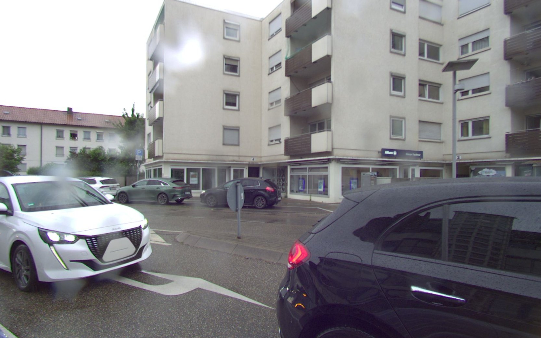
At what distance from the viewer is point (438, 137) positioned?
2394cm

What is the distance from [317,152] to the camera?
65.1ft

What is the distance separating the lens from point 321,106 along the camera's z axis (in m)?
20.4

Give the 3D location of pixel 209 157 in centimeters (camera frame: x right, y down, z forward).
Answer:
(-468, -83, 2484)

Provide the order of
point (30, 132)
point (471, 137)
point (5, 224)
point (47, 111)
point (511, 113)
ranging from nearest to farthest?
point (5, 224)
point (511, 113)
point (471, 137)
point (30, 132)
point (47, 111)

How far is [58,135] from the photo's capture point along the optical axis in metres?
49.0

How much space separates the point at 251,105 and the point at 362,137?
1018 centimetres

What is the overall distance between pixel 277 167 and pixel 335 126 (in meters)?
6.85

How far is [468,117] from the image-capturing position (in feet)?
74.0

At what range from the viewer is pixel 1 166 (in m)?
30.5

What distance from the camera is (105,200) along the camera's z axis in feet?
17.2

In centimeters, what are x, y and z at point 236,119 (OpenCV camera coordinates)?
(-277, -383, 2595)

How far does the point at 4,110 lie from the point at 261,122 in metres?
45.9

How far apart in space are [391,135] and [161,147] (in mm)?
15772

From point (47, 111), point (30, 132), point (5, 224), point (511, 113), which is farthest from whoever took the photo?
point (47, 111)

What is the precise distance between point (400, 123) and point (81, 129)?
48541 mm

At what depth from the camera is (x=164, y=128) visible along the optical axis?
2315 centimetres

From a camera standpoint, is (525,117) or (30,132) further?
(30,132)

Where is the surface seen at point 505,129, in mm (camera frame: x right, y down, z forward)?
(14223, -2313, 20699)

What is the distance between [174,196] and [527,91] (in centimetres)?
2066

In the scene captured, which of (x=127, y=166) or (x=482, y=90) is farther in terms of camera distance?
(x=127, y=166)

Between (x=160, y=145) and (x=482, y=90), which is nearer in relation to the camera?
(x=160, y=145)

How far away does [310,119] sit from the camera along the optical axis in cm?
2368
